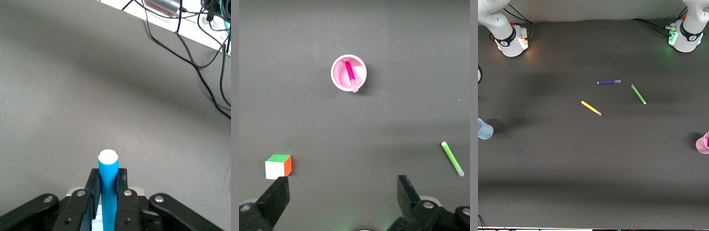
Query: Tell me how far into the scene the spot at pixel column 401, row 104 sits, measured from the camera.
Result: 0.570 m
Query: Which is nearest the camera out of the spot at pixel column 301, row 190 and the marker at column 350, row 76?
Result: the marker at column 350, row 76
Query: From the camera, how far is the spot at pixel column 246, row 172?
Result: 0.658 m
Query: What's the z-distance of the spot at pixel column 289, row 124 from the camera?
Result: 0.610 m
Query: the depth at the spot at pixel column 290, row 85?
Result: 0.583 m
Query: How much distance lies between the spot at pixel column 290, row 78 and the marker at column 350, row 76, point to point?
Result: 0.209 m
